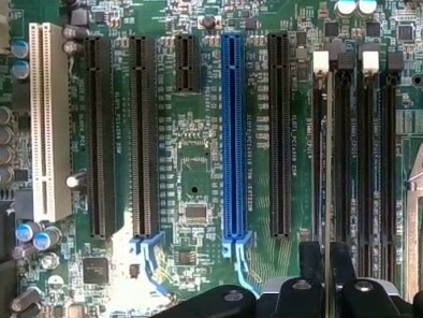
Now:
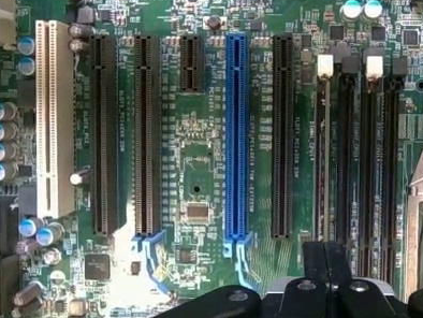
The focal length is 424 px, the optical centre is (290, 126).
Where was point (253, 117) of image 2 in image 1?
[250, 116]
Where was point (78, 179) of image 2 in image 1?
[75, 182]
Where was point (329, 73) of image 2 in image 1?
[324, 70]
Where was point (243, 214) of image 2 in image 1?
[241, 213]
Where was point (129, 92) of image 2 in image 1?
[124, 94]
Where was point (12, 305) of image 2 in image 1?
[10, 311]
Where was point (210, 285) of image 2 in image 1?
[210, 286]
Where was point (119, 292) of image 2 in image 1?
[119, 296]
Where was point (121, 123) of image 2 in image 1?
[117, 124]
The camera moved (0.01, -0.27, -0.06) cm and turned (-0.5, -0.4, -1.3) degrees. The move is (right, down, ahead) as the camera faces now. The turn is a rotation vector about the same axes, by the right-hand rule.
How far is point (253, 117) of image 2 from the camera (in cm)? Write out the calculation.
Same point in image 1: (250, 116)
Lens distortion: small
Without the rotation = (250, 116) rotated by (0.5, 0.4, 1.3) degrees = (253, 111)
Parallax in y = 111 - 117 = -6 px, too small to triangulate
Estimated depth ~ 19.5 cm
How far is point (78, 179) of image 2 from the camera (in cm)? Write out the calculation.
Same point in image 1: (75, 182)
Lens distortion: small
Without the rotation = (75, 182) rotated by (0.5, 0.4, 1.3) degrees = (78, 173)
Parallax in y = 173 - 179 = -6 px, too small to triangulate
Estimated depth ~ 18.6 cm
